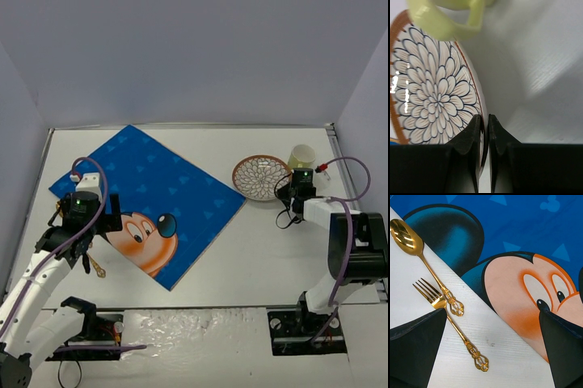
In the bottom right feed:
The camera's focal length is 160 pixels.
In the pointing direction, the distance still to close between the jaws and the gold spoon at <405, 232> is 170 millimetres.
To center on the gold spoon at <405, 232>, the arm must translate left.
